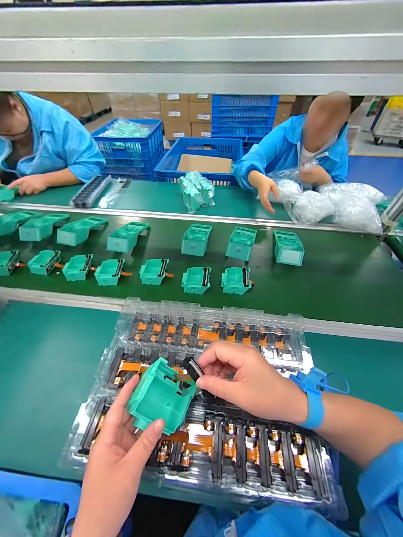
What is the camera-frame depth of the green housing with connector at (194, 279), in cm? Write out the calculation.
Edges: (181, 284), (210, 284)
Real size across the line of sight ≈ 8.5 cm
Size in the image = 210 - 181 = 29 px
Focal length ≈ 200 px
Depth = focal length * real size / size in the image = 200 * 8.5 / 29 = 58.6 cm
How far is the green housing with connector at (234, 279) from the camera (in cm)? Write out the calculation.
Edges: (220, 283), (252, 283)
Real size across the line of sight ≈ 9.5 cm
Size in the image = 252 - 220 = 32 px
Depth = focal length * real size / size in the image = 200 * 9.5 / 32 = 59.4 cm
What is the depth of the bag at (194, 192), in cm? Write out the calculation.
Edges: (186, 173), (197, 210)
Real size across the line of sight ≈ 18.0 cm
Size in the image = sqrt((197 - 186)^2 + (210 - 173)^2) = 39 px
Depth = focal length * real size / size in the image = 200 * 18.0 / 39 = 92.3 cm
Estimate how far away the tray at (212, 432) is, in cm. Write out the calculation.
Edges: (59, 461), (338, 461)
Real size across the line of sight ≈ 50.7 cm
Size in the image = 338 - 59 = 279 px
Depth = focal length * real size / size in the image = 200 * 50.7 / 279 = 36.3 cm
